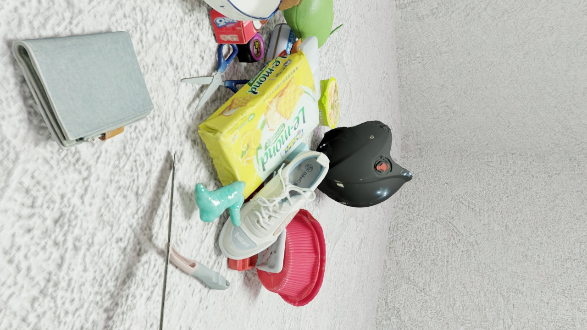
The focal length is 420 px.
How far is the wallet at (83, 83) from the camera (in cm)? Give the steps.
Edges: (72, 35), (106, 137)
Physical size ≈ 11.0 cm
Size in the image = √((106 − 72)² + (137 − 35)²) = 108 px
Depth = focal length × physical size ÷ size in the image = 420 × 11.0 ÷ 108 = 42.8 cm
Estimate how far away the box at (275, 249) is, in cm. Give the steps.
Edges: (255, 195), (240, 271)
Physical size ≈ 14.4 cm
Size in the image = √((255 − 240)² + (271 − 195)²) = 77 px
Depth = focal length × physical size ÷ size in the image = 420 × 14.4 ÷ 77 = 78.5 cm
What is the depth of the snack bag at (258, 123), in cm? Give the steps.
Edges: (212, 163), (315, 72)
Physical size ≈ 22.9 cm
Size in the image = √((315 − 212)² + (163 − 72)²) = 137 px
Depth = focal length × physical size ÷ size in the image = 420 × 22.9 ÷ 137 = 70.2 cm
